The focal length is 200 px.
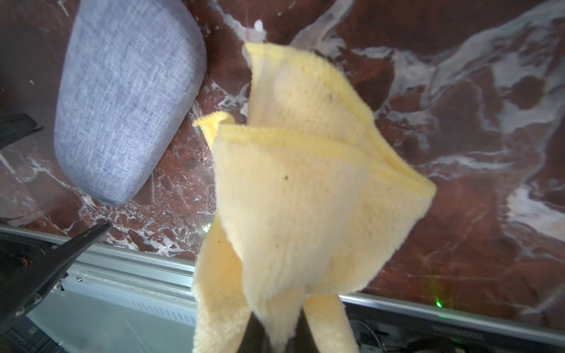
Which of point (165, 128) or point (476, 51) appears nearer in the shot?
point (476, 51)

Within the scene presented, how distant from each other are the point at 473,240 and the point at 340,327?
0.114 m

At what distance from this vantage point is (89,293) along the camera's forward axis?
1.130ft

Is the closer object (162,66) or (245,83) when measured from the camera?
(162,66)

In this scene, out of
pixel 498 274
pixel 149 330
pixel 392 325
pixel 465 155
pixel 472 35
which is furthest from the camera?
pixel 149 330

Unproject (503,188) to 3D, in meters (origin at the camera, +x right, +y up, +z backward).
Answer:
(0.127, -0.006, -0.111)

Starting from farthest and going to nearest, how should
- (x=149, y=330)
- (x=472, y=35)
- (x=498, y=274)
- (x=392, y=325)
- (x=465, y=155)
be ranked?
(x=149, y=330) → (x=392, y=325) → (x=498, y=274) → (x=465, y=155) → (x=472, y=35)

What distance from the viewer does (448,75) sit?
9.5cm

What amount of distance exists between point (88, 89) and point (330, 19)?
0.132 m

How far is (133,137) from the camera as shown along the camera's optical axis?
0.389ft

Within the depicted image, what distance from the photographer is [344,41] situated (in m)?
0.100

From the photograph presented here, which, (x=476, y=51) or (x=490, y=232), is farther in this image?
(x=490, y=232)

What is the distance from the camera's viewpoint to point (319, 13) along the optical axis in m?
0.097

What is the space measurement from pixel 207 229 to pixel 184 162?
0.066 meters

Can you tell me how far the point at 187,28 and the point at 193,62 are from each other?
0.013 meters

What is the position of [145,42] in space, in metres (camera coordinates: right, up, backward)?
(-0.061, 0.058, -0.092)

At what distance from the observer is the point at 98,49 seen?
0.096 metres

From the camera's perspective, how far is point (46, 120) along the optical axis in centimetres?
18.3

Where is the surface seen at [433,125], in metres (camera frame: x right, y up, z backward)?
(0.084, 0.026, -0.106)

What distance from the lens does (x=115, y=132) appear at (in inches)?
4.62

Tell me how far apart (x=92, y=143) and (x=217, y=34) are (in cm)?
10.0

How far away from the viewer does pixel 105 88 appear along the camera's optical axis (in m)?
0.105
